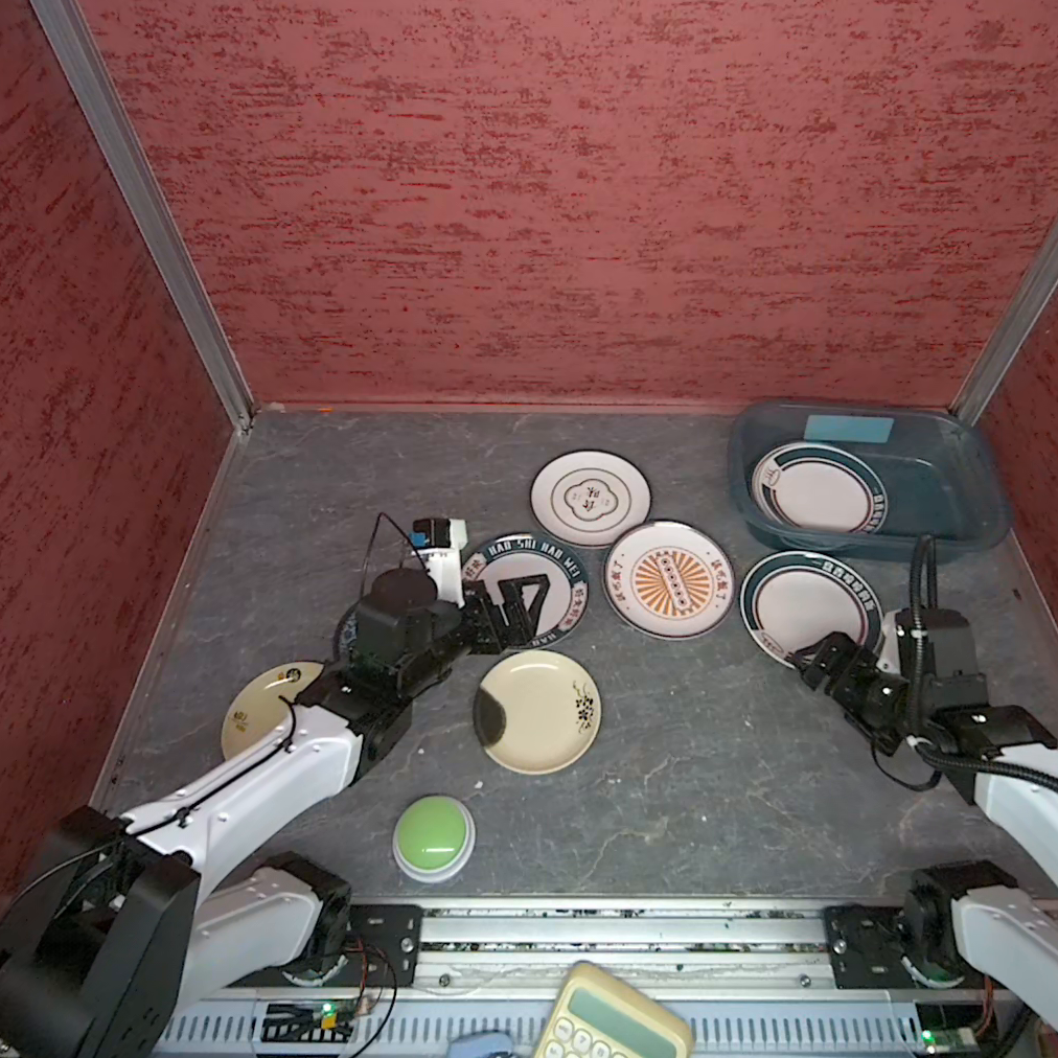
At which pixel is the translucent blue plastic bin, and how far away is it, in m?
(948, 499), 1.137 m
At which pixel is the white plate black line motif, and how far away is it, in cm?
(590, 496), 112.6 cm
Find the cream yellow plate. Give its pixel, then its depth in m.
(554, 708), 0.917 m
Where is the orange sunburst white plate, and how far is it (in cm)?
(662, 575), 103.6 cm
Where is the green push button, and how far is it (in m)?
(434, 836), 0.801 m
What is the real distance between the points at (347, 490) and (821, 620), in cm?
70.4
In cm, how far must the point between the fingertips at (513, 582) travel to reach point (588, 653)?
18.1
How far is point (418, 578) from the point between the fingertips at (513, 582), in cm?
18.9
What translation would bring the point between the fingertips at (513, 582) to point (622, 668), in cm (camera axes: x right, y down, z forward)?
12.9, 12.3, 10.7
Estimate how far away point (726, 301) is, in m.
1.117
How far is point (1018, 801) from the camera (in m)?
0.558
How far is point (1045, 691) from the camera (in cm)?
95.6
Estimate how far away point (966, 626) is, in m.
0.671
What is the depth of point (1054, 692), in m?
0.989
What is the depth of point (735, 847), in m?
0.821
